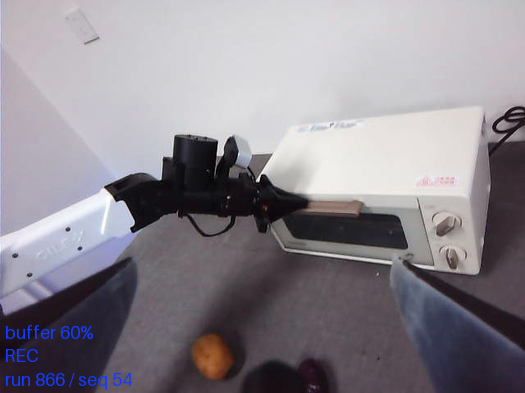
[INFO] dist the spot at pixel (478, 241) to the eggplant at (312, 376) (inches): 22.0
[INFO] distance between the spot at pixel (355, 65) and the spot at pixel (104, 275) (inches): 32.3
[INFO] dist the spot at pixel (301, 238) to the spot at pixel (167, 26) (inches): 26.2
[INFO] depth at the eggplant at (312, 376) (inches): 3.3
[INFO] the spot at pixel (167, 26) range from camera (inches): 38.1
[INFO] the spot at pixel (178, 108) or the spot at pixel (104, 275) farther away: spot at pixel (178, 108)
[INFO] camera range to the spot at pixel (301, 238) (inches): 28.5
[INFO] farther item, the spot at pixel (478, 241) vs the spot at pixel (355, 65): spot at pixel (355, 65)
